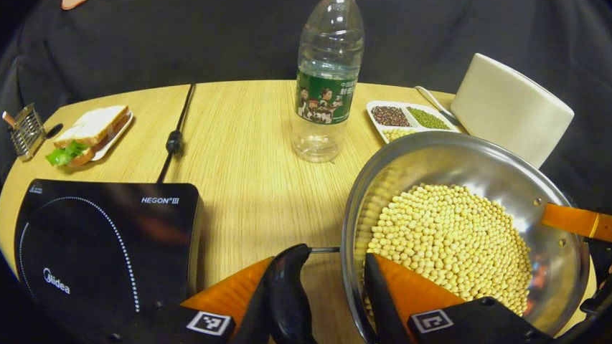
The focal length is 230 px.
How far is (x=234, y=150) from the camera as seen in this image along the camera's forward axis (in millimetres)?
273

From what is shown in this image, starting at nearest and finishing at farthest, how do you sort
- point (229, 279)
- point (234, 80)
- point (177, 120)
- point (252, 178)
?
point (229, 279)
point (252, 178)
point (177, 120)
point (234, 80)

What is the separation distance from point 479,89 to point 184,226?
0.46 metres

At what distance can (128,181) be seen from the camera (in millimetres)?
212

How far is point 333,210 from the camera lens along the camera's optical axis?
21.7 cm

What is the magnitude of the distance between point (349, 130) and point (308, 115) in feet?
0.39

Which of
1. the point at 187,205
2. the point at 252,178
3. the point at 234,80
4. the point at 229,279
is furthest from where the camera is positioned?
the point at 234,80

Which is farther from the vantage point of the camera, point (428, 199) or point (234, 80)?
point (234, 80)

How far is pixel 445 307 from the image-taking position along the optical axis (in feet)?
0.24

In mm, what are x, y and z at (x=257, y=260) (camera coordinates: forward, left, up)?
(172, 39, -82)

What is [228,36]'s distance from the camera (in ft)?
1.28

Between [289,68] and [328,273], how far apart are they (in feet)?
1.57

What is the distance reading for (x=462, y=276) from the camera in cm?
14.3

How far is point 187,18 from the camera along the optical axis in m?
0.33

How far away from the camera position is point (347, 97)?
0.691 feet

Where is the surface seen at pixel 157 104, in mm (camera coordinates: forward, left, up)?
(347, 280, 136)

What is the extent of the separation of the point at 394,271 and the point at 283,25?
0.51 m

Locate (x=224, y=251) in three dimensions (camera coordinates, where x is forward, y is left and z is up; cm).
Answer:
(17.5, 6.9, -7.6)

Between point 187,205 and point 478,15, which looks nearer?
point 187,205

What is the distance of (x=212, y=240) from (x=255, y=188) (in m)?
0.08

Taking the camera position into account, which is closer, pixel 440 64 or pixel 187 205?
pixel 187 205

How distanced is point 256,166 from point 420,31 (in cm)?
54.6

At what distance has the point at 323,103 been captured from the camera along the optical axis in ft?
0.69
